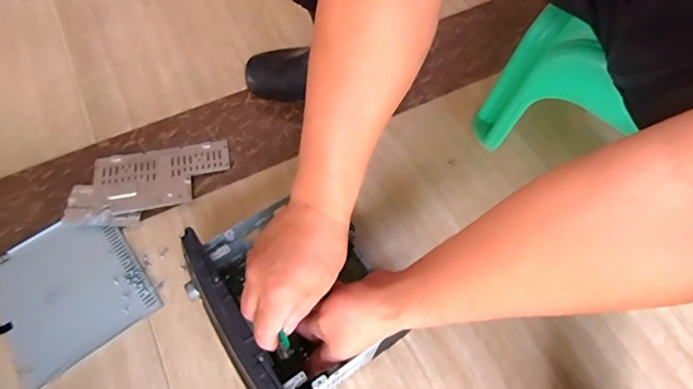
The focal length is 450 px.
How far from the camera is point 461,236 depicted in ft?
1.14

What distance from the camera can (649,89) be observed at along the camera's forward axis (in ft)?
1.18

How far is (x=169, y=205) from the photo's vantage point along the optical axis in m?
0.60

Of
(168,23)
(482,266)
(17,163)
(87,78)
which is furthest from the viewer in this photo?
(168,23)

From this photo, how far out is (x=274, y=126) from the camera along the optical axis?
2.196 ft

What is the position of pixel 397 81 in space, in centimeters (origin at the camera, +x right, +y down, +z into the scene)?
(4.0, -8.8, 34.3)

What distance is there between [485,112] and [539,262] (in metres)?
0.42

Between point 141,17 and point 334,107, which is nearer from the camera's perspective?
point 334,107

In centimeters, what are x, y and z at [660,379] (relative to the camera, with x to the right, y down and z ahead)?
(35.8, 21.1, 51.5)

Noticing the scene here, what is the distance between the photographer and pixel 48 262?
56.7cm

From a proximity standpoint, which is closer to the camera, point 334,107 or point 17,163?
point 334,107

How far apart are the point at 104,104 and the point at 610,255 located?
69.9 centimetres

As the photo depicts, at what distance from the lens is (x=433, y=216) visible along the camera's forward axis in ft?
1.98

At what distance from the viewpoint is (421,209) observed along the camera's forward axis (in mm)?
608

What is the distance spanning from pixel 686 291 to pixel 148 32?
32.38 inches

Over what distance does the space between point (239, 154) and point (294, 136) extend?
8.4 cm

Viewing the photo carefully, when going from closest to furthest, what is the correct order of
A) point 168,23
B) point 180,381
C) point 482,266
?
point 482,266 < point 180,381 < point 168,23

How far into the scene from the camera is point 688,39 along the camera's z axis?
31.3cm

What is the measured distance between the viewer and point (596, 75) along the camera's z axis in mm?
456

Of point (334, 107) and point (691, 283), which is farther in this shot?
point (334, 107)

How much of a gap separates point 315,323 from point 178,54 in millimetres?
549

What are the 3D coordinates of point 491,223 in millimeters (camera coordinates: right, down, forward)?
(104, 20, 321)

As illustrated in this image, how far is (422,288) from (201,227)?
346mm
